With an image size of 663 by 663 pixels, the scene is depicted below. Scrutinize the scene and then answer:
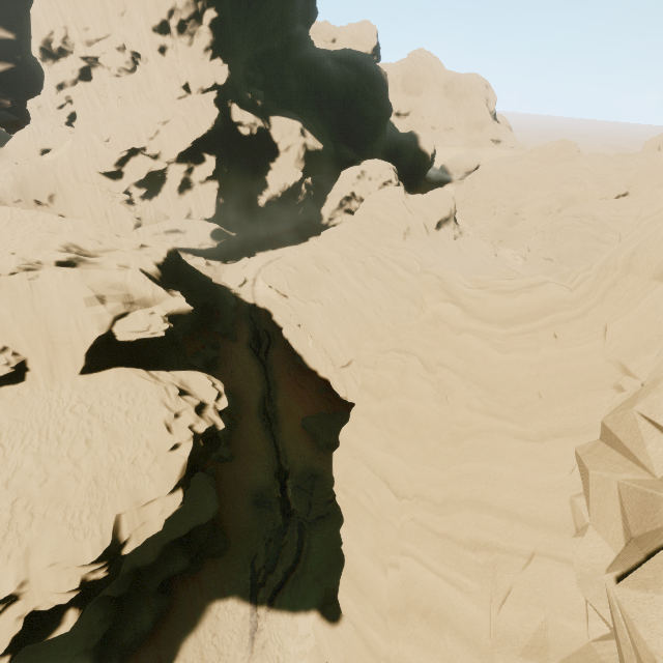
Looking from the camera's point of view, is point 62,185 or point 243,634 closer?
point 243,634

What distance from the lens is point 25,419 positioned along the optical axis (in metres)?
14.5

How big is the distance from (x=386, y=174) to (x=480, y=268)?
3360cm

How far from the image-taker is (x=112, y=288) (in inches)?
781

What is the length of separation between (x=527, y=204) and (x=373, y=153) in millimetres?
34798

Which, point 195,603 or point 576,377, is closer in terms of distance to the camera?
point 576,377

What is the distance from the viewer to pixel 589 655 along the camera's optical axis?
4.02 meters

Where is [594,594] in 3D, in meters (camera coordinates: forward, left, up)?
(3.41, -2.70, -2.70)

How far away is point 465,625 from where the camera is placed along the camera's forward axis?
6.12 metres

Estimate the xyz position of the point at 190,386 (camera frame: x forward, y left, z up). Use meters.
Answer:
(18.33, 7.82, -3.06)

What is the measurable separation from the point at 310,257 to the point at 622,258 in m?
35.1

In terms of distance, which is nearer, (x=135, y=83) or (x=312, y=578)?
(x=312, y=578)

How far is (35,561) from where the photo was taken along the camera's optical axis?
10734 millimetres

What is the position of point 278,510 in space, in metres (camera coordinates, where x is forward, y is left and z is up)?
(29.38, 4.73, -15.83)

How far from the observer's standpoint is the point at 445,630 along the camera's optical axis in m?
6.20

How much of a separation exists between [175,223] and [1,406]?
39.5 m

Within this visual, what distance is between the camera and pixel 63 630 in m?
10.8

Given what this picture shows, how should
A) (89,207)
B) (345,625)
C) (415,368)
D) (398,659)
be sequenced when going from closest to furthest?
1. (398,659)
2. (415,368)
3. (345,625)
4. (89,207)

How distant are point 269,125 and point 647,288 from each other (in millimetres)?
58975

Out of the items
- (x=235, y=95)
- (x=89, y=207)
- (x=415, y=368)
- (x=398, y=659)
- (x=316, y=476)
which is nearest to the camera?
(x=398, y=659)

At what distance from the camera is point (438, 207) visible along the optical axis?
44375 mm

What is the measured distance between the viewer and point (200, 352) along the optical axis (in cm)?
3600

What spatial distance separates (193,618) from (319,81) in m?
78.3
